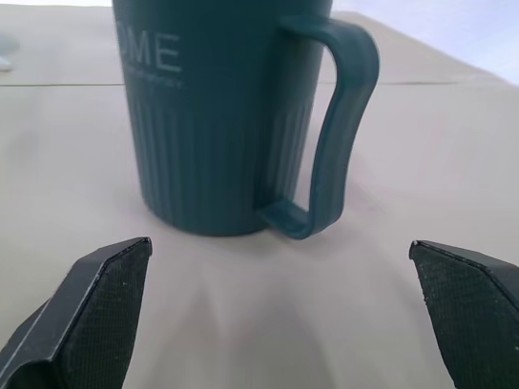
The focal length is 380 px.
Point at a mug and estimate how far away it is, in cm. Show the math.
Location: (215, 114)
Edges: (131, 120), (360, 120)
Size in pixels = 360 − 131 = 229 px
Actual size ≈ 8.5 cm
Depth = focal length × actual size / size in pixels = 380 × 8.5 / 229 = 14.1 cm
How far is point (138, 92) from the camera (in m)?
0.135
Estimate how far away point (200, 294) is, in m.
0.141
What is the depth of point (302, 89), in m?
0.135
